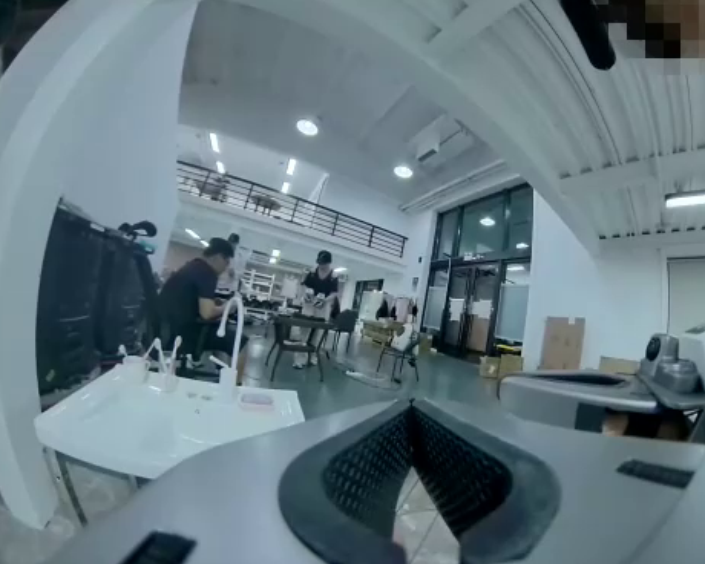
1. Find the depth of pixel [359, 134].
Roughly 5.884m from the viewpoint.
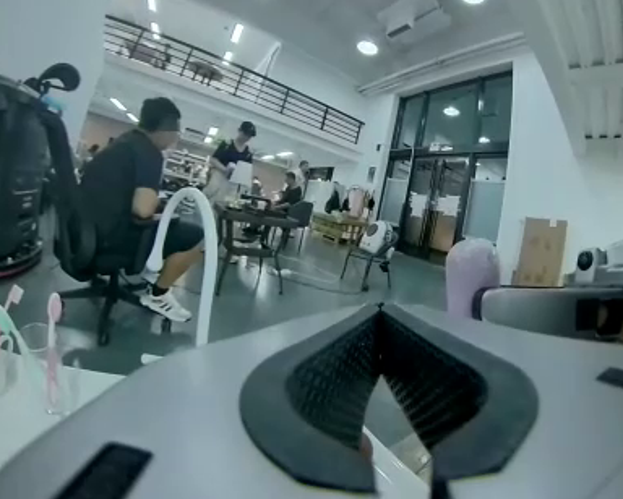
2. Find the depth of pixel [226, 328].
Roughly 1.552m from the viewpoint.
